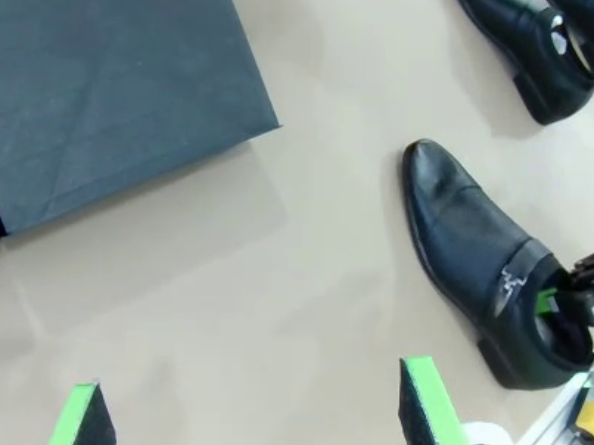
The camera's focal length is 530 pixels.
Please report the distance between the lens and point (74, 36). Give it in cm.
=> 32.1 centimetres
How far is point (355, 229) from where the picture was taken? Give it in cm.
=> 47.9 centimetres
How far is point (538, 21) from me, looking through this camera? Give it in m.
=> 0.576 metres
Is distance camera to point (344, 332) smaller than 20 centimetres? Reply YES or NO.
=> NO
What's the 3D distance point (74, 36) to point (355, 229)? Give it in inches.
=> 11.3 inches
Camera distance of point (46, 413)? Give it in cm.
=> 33.1 centimetres
